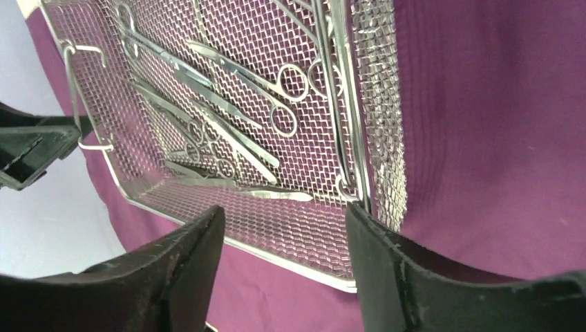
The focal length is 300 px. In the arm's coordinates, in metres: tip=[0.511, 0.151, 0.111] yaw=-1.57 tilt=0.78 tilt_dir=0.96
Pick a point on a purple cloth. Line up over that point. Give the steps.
Purple cloth: at (493, 53)
Spot straight below the gripper: (359, 158)
Gap right in the image ≈ 0.062 m
Gap up in the image ≈ 0.073 m
Image right, in the arm's axes = (cos(yaw), sin(yaw)) = (cos(-1.57), sin(-1.57)) = (0.001, -1.000)
Image up, in the arm's axes = (-sin(yaw), cos(yaw)) = (1.000, 0.001)
Move = gap right × image right + gap up × image up = 0.062 × (0.001, -1.000) + 0.073 × (1.000, 0.001) = (0.073, -0.062) m
Goal = tip + move = (0.511, 0.151) + (0.073, -0.062) = (0.584, 0.089) m
Length of the move = √(0.073² + (-0.062)²) = 0.096 m
Lined up to begin with (within 0.02 m)? 0.096 ≥ 0.02, so no
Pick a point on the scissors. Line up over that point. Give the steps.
Scissors: at (247, 76)
Spot straight below the gripper: (359, 158)
Gap right in the image ≈ -0.102 m
Gap up in the image ≈ 0.044 m
Image right, in the arm's axes = (cos(yaw), sin(yaw)) = (cos(-1.57), sin(-1.57)) = (0.001, -1.000)
Image up, in the arm's axes = (-sin(yaw), cos(yaw)) = (1.000, 0.001)
Move = gap right × image right + gap up × image up = -0.102 × (0.001, -1.000) + 0.044 × (1.000, 0.001) = (0.044, 0.102) m
Goal = tip + move = (0.511, 0.151) + (0.044, 0.102) = (0.555, 0.253) m
Length of the move = √(0.044² + 0.102²) = 0.111 m
Lined up to begin with (within 0.02 m)? 0.111 ≥ 0.02, so no
